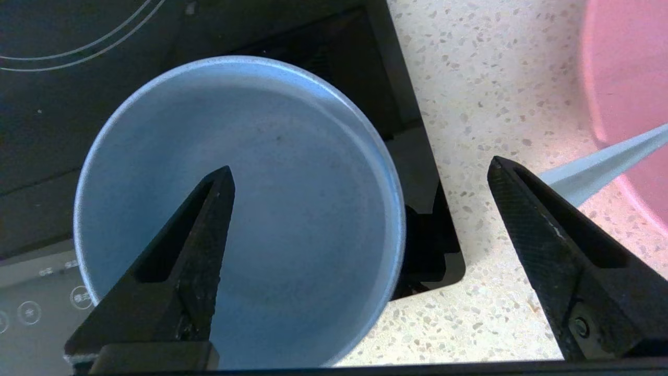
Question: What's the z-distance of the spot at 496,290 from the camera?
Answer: Roughly 6.5 in.

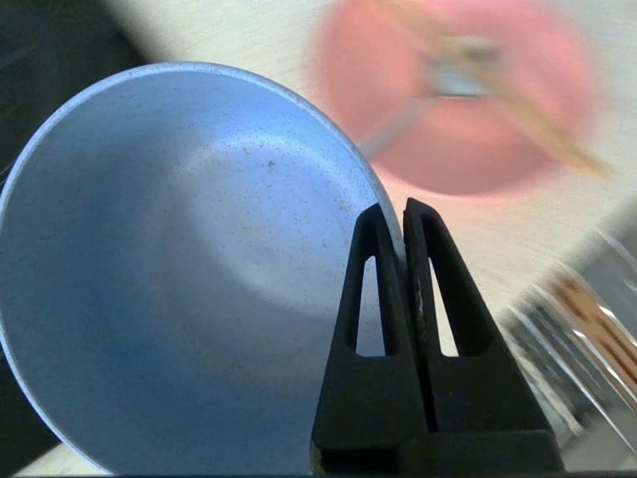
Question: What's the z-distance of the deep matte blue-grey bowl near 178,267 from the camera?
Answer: Roughly 7.5 in.

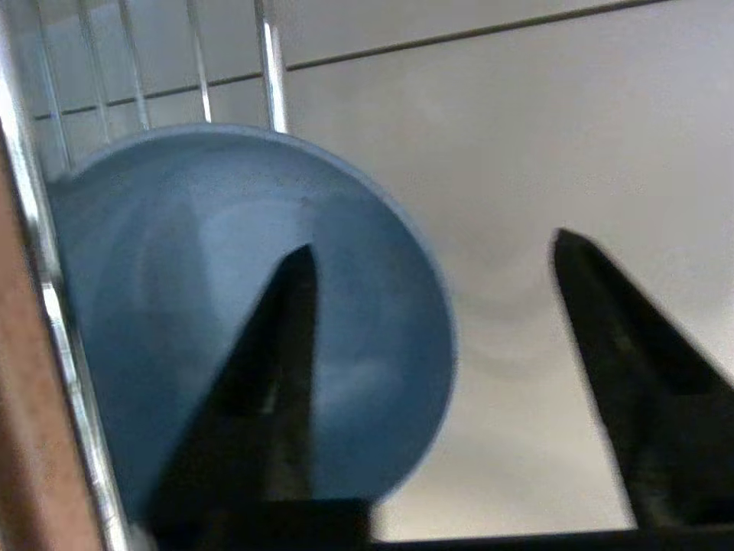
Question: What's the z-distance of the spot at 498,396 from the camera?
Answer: Roughly 11.1 in.

